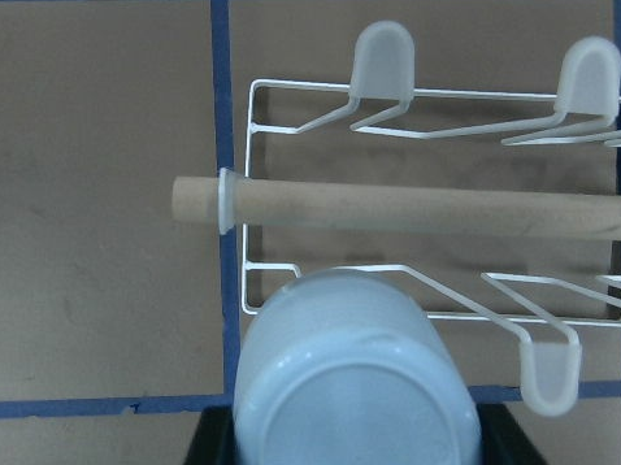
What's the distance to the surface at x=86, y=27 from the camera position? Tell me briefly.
In this image, the depth of the surface at x=86, y=27 is roughly 339 mm.
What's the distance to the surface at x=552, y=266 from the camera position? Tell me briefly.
In this image, the depth of the surface at x=552, y=266 is roughly 355 mm.
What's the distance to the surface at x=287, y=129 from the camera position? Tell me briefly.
In this image, the depth of the surface at x=287, y=129 is roughly 342 mm.
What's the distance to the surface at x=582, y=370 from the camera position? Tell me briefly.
In this image, the depth of the surface at x=582, y=370 is roughly 360 mm.
